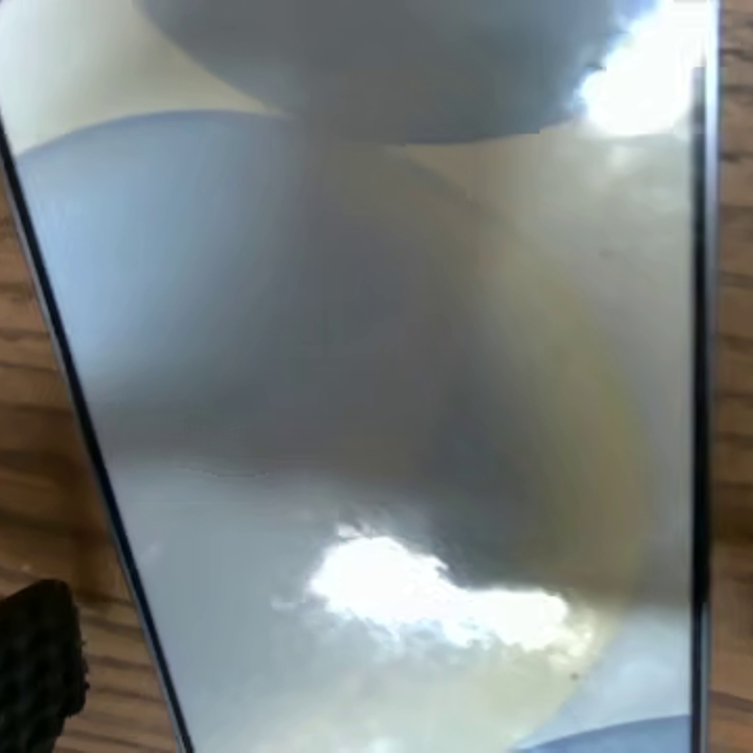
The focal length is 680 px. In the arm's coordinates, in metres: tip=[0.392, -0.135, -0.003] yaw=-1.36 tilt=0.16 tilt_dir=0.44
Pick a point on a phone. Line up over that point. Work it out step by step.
Phone: at (360, 197)
Spot straight below the gripper: (401, 618)
Error right in the picture ≈ -0.004 m
Error up in the picture ≈ 0.057 m
Picture right, in the arm's axes = (cos(yaw), sin(yaw)) = (cos(-1.36), sin(-1.36)) = (0.209, -0.978)
Picture up, in the arm's axes = (-sin(yaw), cos(yaw)) = (0.978, 0.209)
Move = error right * picture right + error up * picture up = -0.004 * (0.209, -0.978) + 0.057 * (0.978, 0.209) = (0.055, 0.016) m
Goal = tip + move = (0.392, -0.135) + (0.055, 0.016) = (0.447, -0.119) m
Distance to move = sqrt(0.055^2 + 0.016^2) = 0.057 m
Lined up before moving (within 0.02 m)? 0.057 >= 0.02, so no
